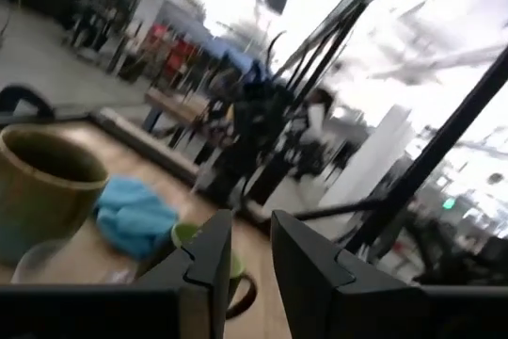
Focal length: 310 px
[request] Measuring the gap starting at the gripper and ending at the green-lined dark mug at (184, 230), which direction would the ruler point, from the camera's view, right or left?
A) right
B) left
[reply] B
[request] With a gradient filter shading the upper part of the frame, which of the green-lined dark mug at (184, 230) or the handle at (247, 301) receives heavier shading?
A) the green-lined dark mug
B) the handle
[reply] A
